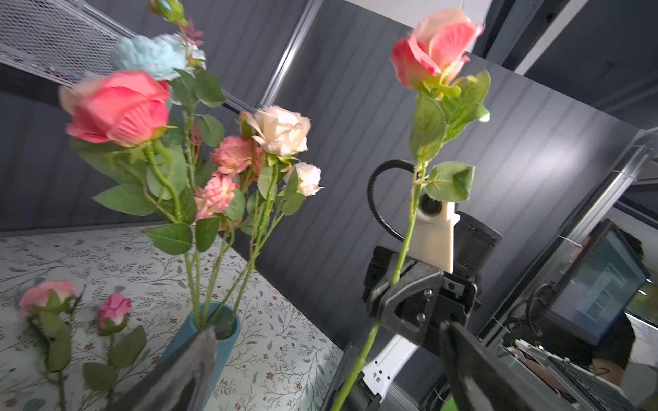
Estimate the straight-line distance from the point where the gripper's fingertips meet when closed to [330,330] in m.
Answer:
0.819

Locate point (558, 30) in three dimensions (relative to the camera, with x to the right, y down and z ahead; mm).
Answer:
(1645, -1179, 1652)

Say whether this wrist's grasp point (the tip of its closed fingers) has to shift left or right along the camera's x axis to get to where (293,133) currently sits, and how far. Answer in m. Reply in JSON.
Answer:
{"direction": "left", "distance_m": 0.041}

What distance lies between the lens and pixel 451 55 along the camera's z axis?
19.6 cm

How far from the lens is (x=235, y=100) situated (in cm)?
77.3

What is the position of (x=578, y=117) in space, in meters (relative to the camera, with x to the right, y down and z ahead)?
(0.643, -0.213, 0.595)

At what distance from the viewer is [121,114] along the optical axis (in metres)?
0.182

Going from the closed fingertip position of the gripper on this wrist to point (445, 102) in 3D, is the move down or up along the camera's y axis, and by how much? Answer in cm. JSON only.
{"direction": "up", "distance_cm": 13.6}

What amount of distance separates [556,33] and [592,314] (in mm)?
2074

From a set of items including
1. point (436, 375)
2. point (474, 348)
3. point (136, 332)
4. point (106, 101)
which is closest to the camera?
point (474, 348)

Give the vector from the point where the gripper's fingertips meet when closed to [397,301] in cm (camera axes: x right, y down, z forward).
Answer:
(5.3, 1.7, 8.2)

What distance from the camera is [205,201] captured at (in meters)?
0.276

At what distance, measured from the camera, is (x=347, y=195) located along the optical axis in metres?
0.799

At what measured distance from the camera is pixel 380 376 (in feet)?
1.548

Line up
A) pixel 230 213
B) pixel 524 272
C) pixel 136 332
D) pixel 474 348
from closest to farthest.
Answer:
1. pixel 474 348
2. pixel 230 213
3. pixel 136 332
4. pixel 524 272

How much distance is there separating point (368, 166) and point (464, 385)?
0.720 meters

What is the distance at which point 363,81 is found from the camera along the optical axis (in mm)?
773

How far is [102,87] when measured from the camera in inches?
6.78

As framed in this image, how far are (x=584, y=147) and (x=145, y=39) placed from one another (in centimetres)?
91.7

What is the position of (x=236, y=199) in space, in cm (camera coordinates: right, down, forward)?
(-11.9, -0.7, 29.7)

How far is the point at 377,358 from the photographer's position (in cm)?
48.9

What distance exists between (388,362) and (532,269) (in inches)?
18.71

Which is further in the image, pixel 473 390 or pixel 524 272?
pixel 524 272

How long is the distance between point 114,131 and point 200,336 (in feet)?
0.623

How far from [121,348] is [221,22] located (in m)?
0.737

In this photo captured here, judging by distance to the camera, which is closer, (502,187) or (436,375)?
(502,187)

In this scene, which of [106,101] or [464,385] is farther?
[106,101]
